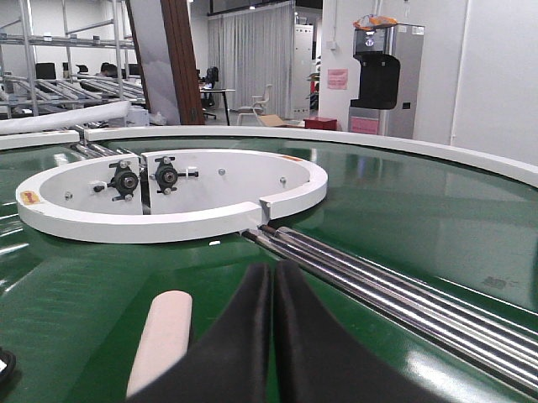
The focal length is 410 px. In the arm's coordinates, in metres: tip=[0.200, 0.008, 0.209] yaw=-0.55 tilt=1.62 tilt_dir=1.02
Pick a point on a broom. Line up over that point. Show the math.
Broom: at (159, 337)
Going straight down, the gripper lands: below the picture
Gap right in the picture ≈ -0.080 m
Gap up in the picture ≈ 0.173 m
Picture right, in the arm's axes = (cos(yaw), sin(yaw)) = (cos(-0.55), sin(-0.55)) = (0.853, -0.523)
Picture up, in the arm's axes = (-sin(yaw), cos(yaw)) = (0.523, 0.853)
Move = gap right × picture right + gap up × picture up = -0.080 × (0.853, -0.523) + 0.173 × (0.523, 0.853) = (0.022, 0.189) m
Goal = tip + move = (0.200, 0.008) + (0.022, 0.189) = (0.222, 0.197) m
Length of the move = √(0.022² + 0.189²) = 0.190 m
Already lined up (within 0.02 m)? 0.190 ≥ 0.02, so no
